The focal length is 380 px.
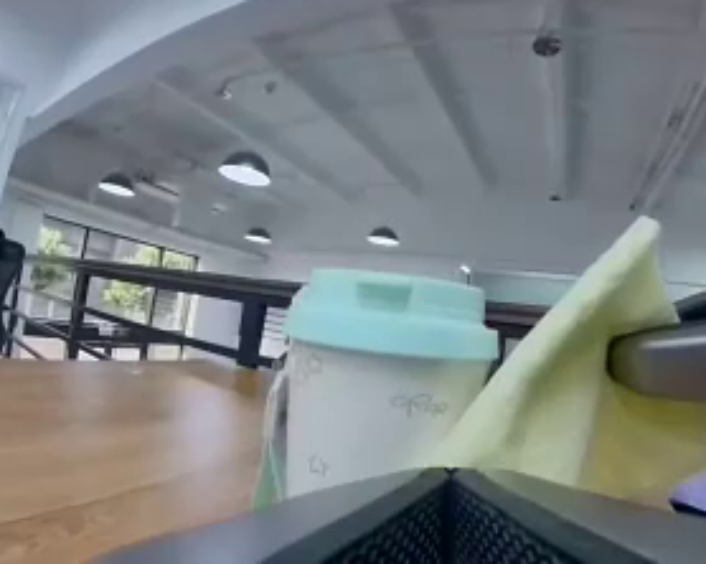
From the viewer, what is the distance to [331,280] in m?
0.144

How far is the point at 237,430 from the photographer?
532 mm

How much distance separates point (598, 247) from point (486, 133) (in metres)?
3.088

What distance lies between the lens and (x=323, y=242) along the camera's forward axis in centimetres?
817.7

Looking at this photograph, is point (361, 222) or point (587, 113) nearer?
point (587, 113)

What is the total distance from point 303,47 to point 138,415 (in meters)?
4.433

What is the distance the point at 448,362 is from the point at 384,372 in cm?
2.3

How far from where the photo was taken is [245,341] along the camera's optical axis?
3.902 feet

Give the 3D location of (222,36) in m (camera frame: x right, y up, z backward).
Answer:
(-0.711, 1.210, -1.788)

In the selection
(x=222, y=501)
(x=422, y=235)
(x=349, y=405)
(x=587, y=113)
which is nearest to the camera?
(x=349, y=405)

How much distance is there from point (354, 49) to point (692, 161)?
182.94 inches

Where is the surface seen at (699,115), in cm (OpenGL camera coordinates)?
(350.1, 181.9, -275.6)

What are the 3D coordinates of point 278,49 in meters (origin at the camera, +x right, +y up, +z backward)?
(-0.954, 2.608, -4.101)

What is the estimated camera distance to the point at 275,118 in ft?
18.008

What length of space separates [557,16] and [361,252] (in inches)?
224.66

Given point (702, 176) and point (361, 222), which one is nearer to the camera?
point (702, 176)

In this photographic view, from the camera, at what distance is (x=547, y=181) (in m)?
5.924

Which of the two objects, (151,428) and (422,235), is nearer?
(151,428)

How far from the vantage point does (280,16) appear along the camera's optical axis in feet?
5.164

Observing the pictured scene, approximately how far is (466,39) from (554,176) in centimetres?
316.1

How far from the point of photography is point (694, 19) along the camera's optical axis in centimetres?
194.9

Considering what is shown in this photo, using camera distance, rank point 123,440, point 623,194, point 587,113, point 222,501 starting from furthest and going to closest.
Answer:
point 623,194, point 587,113, point 123,440, point 222,501

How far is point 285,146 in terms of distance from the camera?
6290 mm
